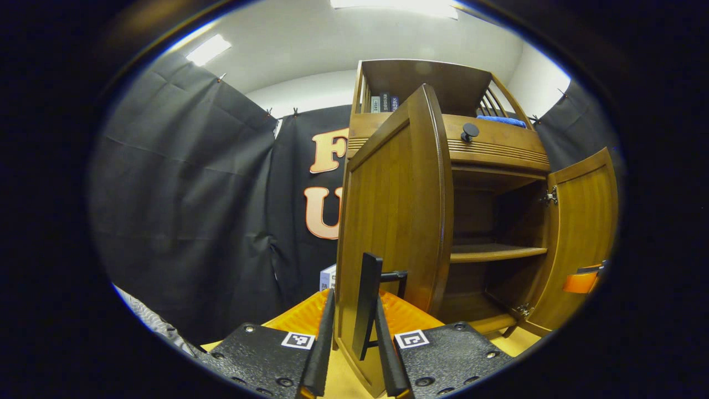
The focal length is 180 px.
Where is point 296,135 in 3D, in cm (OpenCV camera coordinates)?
(-38.8, -52.6, 109.6)

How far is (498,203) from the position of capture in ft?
1.804

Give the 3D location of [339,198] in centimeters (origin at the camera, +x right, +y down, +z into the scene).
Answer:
(-6.7, -2.9, 92.2)

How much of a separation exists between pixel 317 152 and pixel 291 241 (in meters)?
0.625

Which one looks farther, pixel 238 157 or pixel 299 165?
pixel 299 165

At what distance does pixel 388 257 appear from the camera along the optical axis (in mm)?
184

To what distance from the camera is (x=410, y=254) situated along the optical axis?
147mm

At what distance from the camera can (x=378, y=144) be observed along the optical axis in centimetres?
25.4

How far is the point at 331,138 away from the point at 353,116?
24.57 inches

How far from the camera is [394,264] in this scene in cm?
16.9

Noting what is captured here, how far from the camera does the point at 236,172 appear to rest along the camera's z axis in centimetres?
79.0

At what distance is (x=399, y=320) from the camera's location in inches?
3.23

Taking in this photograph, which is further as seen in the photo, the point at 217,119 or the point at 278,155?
the point at 278,155

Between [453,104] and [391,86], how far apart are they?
0.342 metres

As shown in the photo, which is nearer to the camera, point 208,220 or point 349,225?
point 349,225

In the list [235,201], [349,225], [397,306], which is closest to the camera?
[397,306]

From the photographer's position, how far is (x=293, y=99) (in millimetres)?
1730

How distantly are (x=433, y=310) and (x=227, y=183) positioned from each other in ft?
3.146

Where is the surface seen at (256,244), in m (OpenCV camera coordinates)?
(-0.537, 0.264, 0.861)

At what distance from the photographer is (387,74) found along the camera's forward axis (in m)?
0.588

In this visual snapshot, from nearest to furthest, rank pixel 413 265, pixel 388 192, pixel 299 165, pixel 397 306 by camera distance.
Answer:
1. pixel 397 306
2. pixel 413 265
3. pixel 388 192
4. pixel 299 165

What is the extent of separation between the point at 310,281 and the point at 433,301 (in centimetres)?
102.3

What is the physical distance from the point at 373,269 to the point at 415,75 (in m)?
0.868
